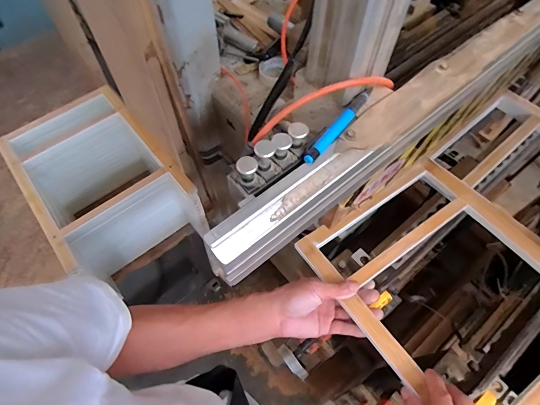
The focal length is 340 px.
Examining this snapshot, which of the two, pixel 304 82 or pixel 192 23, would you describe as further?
pixel 192 23

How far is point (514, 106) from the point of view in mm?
709

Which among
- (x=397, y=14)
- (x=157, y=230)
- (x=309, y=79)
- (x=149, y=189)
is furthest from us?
(x=157, y=230)

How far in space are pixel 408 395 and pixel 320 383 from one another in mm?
1047

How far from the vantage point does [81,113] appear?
2.855 feet

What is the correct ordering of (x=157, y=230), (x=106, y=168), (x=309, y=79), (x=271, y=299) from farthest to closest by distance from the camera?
(x=106, y=168) → (x=157, y=230) → (x=271, y=299) → (x=309, y=79)

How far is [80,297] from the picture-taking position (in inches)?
13.87

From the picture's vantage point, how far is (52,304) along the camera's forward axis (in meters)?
0.314

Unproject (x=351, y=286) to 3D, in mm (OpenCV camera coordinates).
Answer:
(110, 114, 467)

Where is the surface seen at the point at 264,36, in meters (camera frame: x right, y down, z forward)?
(-0.016, -0.463, 0.948)

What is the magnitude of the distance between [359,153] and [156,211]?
584 mm

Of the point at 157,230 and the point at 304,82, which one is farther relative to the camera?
the point at 157,230

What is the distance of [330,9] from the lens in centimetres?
30.7

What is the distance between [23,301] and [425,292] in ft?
4.952

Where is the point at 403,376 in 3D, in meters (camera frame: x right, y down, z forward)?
(0.166, 0.218, 0.432)

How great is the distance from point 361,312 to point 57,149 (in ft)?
2.578

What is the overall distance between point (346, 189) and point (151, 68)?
0.334 metres

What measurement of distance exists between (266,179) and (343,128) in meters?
0.100

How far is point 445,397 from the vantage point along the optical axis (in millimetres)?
379

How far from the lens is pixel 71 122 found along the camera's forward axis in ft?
2.874

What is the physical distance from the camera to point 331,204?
1.284 ft

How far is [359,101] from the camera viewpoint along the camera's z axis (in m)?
0.363

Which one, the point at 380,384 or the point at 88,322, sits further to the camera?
the point at 380,384
